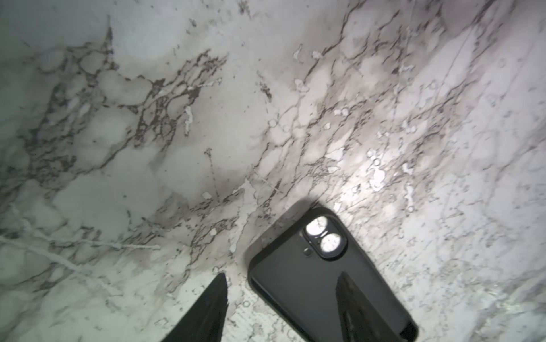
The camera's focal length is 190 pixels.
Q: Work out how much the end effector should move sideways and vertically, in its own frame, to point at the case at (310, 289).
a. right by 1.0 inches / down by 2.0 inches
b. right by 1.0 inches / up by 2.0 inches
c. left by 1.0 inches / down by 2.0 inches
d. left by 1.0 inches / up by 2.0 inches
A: a.
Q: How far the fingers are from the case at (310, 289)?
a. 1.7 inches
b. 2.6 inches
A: b.
